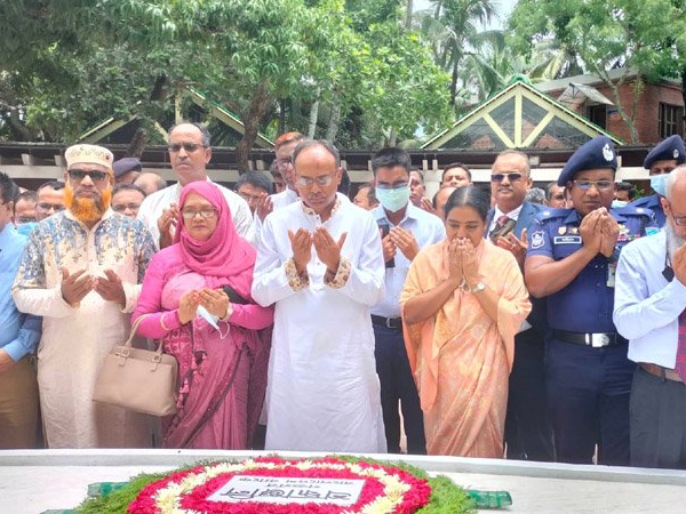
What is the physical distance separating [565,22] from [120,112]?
1185 cm

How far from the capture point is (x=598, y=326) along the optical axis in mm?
3385

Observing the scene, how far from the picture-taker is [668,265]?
3048mm

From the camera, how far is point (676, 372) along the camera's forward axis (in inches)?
116

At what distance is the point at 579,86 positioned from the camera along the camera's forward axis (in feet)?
73.9

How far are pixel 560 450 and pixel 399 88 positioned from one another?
45.1 feet

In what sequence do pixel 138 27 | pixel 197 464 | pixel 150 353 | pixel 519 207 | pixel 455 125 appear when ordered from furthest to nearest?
1. pixel 455 125
2. pixel 138 27
3. pixel 519 207
4. pixel 150 353
5. pixel 197 464

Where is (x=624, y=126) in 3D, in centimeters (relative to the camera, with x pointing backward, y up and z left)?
(-2300, 407, -877)

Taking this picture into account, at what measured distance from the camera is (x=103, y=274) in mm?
3684

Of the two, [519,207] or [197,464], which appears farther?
[519,207]

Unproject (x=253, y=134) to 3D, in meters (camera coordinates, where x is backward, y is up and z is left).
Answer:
(-14.54, 2.39, 1.74)

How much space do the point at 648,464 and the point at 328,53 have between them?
402 inches

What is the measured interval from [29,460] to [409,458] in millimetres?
1526

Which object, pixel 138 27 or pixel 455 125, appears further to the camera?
pixel 455 125

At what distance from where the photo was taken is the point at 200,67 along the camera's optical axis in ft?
40.8

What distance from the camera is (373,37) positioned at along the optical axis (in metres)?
17.5

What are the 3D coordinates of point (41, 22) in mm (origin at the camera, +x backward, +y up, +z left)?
(-8924, 2779, 3560)

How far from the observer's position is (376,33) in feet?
56.9

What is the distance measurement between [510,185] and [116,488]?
2650mm

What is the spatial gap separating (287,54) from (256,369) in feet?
24.9

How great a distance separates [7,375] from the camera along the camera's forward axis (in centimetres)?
371

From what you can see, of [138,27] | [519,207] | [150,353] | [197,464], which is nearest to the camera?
[197,464]

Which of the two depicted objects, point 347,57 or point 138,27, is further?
point 347,57
